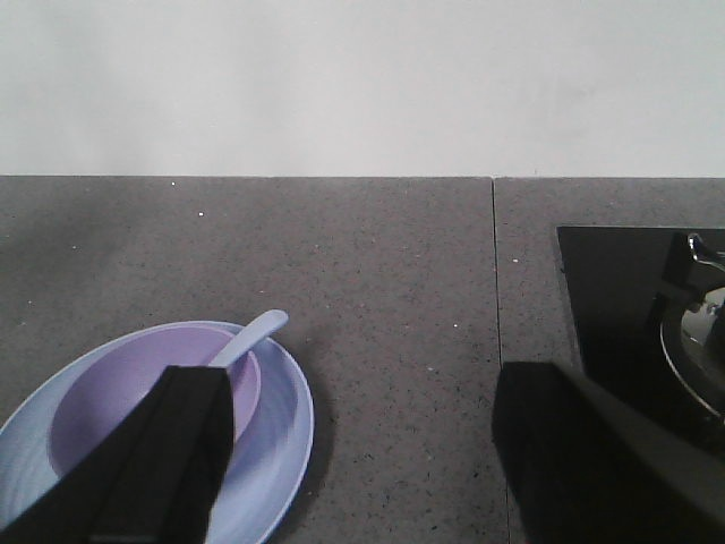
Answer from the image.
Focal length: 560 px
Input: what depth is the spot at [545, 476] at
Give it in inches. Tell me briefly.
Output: The camera sees the spot at [545, 476] at a depth of 3.4 inches.
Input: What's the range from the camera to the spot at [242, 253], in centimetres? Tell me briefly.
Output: From where the picture was taken, the spot at [242, 253] is about 58.5 centimetres away.
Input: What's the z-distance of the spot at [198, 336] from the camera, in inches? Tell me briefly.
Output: The spot at [198, 336] appears at a camera distance of 16.7 inches.
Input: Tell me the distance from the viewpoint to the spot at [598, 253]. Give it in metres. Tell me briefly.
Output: The spot at [598, 253] lies at roughly 0.531 metres from the camera.
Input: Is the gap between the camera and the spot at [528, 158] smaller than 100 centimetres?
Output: yes
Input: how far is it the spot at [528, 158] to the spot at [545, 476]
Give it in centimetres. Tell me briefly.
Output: The estimated distance from the spot at [545, 476] to the spot at [528, 158] is 59.7 centimetres.
